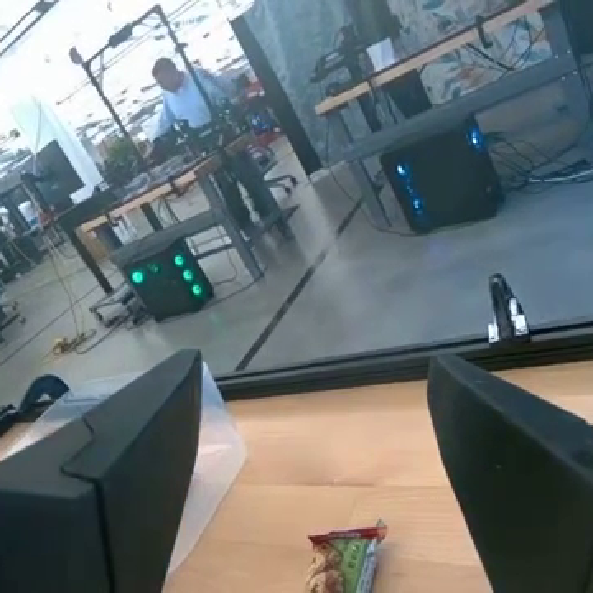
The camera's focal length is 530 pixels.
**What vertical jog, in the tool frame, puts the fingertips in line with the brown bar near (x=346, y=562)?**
down 17.4 centimetres

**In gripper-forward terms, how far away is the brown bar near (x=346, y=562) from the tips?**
around 11.4 centimetres

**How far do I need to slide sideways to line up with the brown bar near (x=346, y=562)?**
right 3.1 centimetres

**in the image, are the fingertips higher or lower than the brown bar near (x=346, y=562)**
higher

